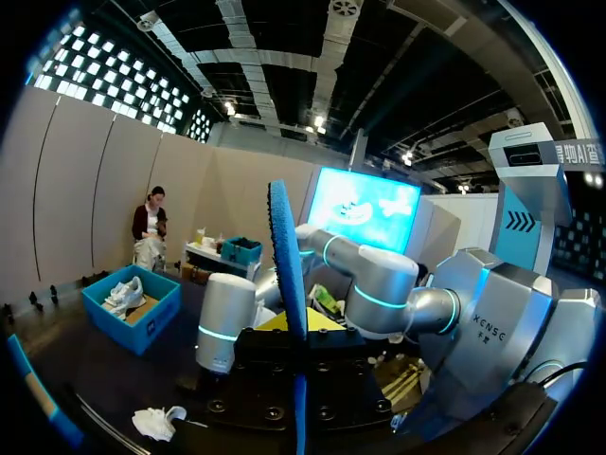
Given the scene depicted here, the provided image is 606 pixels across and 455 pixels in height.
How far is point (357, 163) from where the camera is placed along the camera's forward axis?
543.0 centimetres

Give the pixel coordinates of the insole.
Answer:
(286,275)

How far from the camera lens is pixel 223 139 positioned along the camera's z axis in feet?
20.819

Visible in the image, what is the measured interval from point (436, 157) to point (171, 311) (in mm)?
7230

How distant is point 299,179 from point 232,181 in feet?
2.944

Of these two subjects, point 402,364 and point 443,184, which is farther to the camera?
point 443,184

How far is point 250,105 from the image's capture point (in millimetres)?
5413

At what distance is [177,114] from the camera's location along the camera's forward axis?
444.2cm

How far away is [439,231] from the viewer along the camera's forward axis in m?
2.243

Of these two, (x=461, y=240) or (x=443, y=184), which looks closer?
(x=461, y=240)

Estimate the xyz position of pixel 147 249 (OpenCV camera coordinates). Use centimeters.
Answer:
(-161.1, 18.3, 163.5)

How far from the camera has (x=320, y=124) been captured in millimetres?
5424

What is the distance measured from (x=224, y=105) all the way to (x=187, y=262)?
5852 millimetres

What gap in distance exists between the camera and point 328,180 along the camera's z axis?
2.013 metres

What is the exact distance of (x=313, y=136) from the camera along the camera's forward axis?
6.209m

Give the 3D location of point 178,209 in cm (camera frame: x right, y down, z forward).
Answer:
(-169.8, -30.8, 238.6)

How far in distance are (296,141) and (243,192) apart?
479.1 centimetres

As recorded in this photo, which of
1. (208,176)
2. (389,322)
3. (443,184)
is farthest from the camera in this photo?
(443,184)
